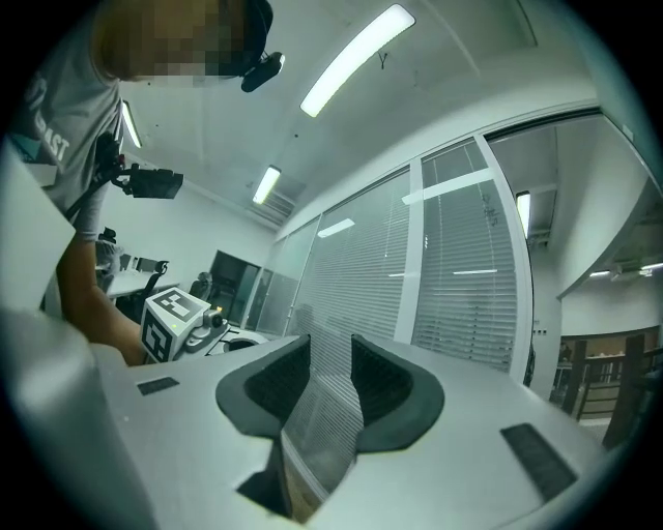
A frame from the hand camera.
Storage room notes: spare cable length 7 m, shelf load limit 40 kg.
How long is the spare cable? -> The spare cable is 7 m long.
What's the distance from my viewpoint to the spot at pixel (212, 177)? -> It's about 3.84 m away.
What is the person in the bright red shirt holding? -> The person's shirt is grey, not bright red, and their hand is by a cube with black-and-white markers.
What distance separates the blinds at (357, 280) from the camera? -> Approximately 1.10 m.
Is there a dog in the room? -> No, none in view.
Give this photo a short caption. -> Fisheye gripper view of an office
